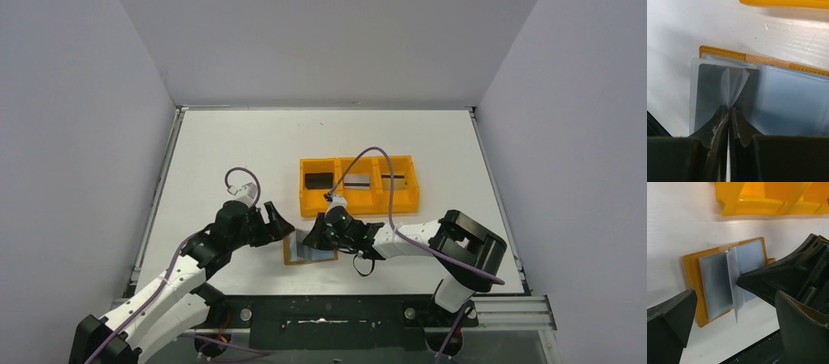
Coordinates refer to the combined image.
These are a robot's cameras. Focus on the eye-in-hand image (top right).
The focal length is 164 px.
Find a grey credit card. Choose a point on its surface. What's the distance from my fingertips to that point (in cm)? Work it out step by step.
Where the fingertips would meet: at (729, 110), depth ~ 14.9 cm
Grey credit card: at (710, 93), depth ~ 14.4 cm
Forward = object depth - fingertip depth = 14.4 - 14.9 = -0.5 cm
Right of the fingertips ~ -1.6 cm
Down from the fingertips ~ -1.6 cm
Total distance = sqrt(forward**2 + right**2 + down**2) = sqrt((-0.5)**2 + (-1.6)**2 + (-1.6)**2) = 2.3 cm
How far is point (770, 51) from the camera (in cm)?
14.8
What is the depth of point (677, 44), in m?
0.239
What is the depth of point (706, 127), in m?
0.095
